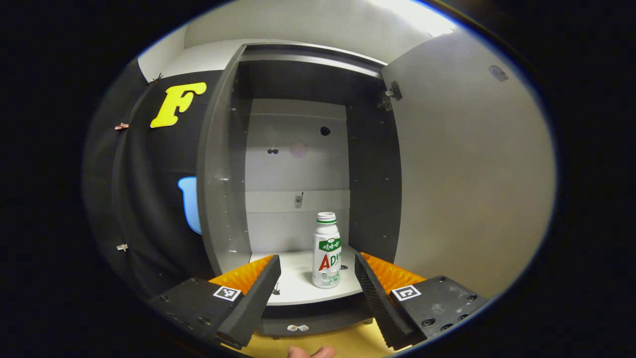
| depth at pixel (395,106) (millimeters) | 295 |
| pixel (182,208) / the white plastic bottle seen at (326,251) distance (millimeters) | 629 |
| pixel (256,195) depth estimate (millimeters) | 472 |
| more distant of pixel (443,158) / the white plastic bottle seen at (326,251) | white plastic bottle seen at (326,251) |
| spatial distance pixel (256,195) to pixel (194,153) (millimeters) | 399 |
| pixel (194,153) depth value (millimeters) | 535 |
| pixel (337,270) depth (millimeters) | 285 |
